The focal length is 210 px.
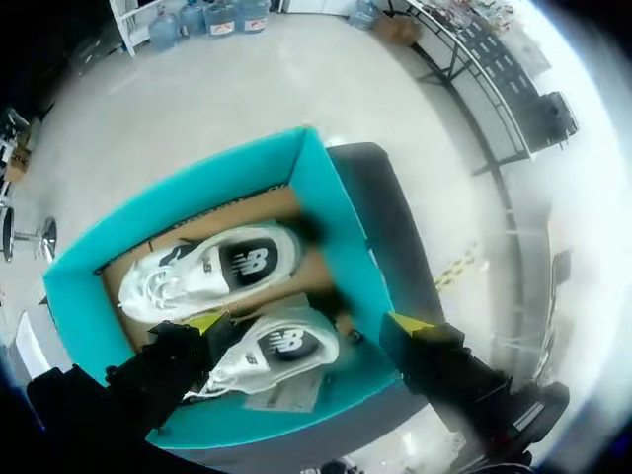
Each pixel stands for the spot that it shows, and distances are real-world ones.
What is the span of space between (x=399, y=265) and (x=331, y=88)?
57.06 inches

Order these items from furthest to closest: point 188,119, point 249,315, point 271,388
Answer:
point 188,119, point 249,315, point 271,388

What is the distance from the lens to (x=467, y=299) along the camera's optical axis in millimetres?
1401

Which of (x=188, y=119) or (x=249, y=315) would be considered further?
(x=188, y=119)

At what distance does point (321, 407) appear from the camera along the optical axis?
18.0 cm

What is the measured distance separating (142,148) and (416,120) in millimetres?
2077

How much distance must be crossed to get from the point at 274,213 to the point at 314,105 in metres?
1.24

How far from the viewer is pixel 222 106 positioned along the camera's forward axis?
1051mm

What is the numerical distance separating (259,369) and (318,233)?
201 mm

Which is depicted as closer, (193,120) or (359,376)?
(359,376)

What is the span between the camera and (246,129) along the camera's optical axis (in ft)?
3.55

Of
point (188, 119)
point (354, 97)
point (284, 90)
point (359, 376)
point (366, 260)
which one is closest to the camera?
point (366, 260)

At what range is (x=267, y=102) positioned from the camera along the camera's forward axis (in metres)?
1.12

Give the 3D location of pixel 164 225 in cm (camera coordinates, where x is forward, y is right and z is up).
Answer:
(23.7, -20.0, 2.0)

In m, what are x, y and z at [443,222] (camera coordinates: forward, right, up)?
(1.369, 1.039, 0.133)

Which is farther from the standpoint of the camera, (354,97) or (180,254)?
(354,97)

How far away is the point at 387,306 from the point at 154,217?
274 millimetres

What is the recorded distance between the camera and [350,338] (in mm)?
316

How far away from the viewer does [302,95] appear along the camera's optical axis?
1.18 m

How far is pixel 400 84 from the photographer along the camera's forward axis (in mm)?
1409

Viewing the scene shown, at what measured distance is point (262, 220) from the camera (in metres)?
0.30

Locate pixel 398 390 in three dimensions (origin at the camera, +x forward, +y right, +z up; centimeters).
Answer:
(35.3, 20.3, -34.5)

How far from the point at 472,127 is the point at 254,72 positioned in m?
2.35
